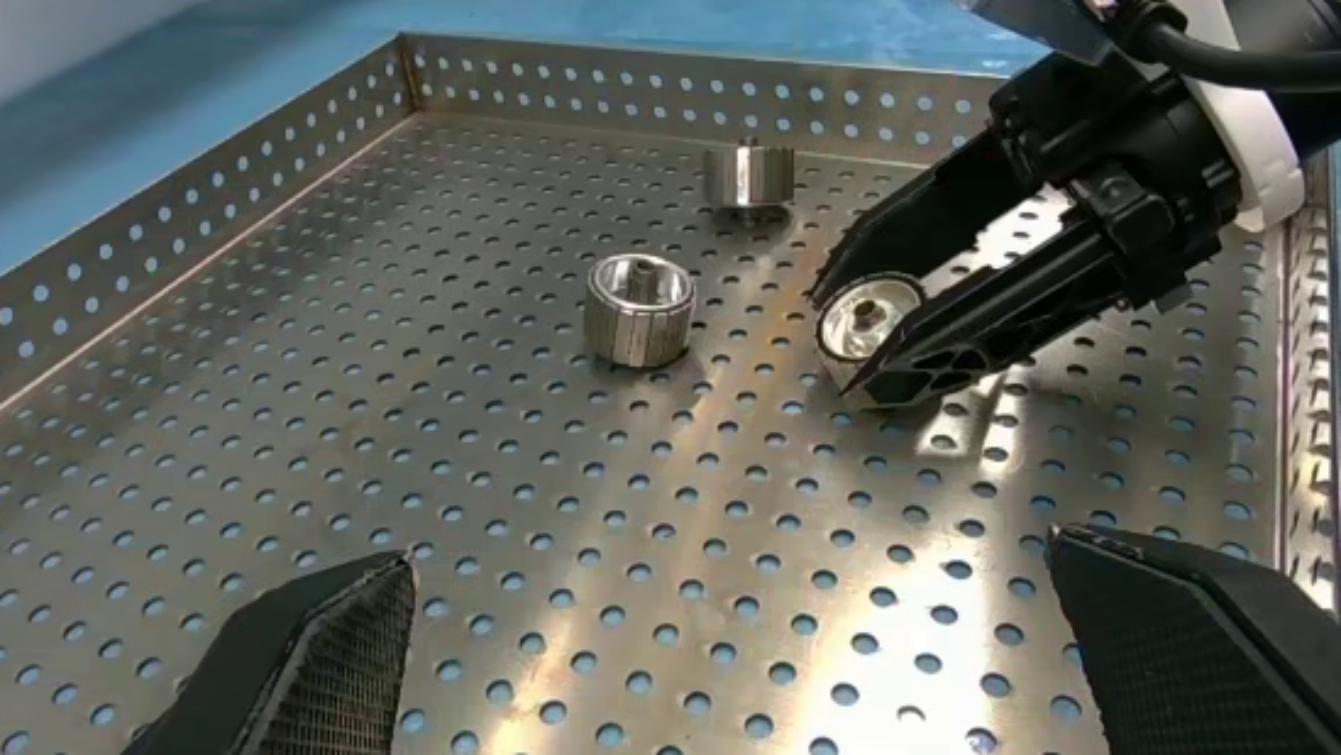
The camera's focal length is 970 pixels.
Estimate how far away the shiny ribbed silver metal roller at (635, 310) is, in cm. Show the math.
Physical size ≈ 3.7 cm
Edges: (585, 310), (692, 310)
Apparent size = 692 - 585 = 107 px
Depth = focal length · physical size / apparent size = 970 · 3.7 / 107 = 33.5 cm
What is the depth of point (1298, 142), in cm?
24.3
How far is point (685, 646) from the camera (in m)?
0.249
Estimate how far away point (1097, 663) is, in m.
0.097
